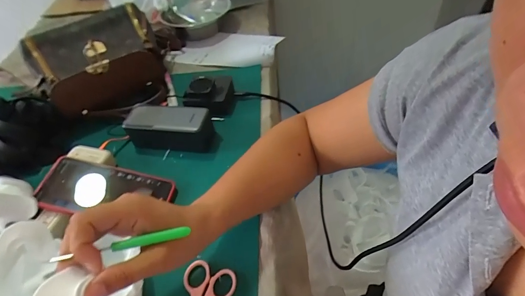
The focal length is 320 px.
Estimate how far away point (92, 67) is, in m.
0.52
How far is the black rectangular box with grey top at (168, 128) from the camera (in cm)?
49.4
